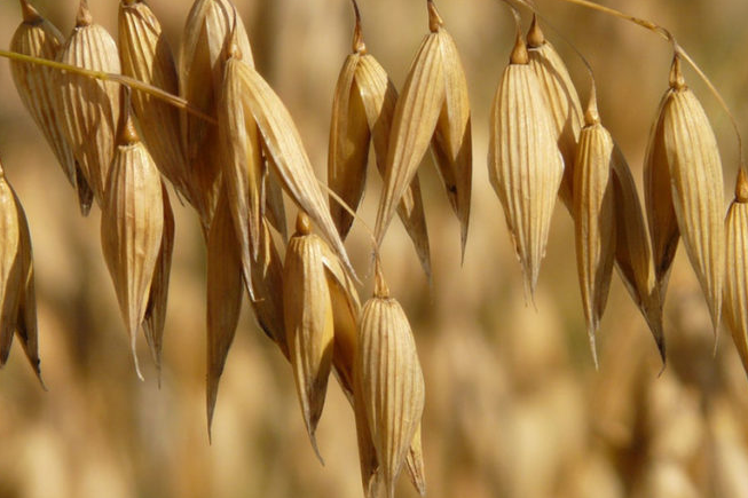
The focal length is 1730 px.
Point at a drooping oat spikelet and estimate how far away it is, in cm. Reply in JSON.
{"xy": [693, 187], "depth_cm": 14.7}
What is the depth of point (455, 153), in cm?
15.1
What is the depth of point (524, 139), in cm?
14.6
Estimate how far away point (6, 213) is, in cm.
14.6
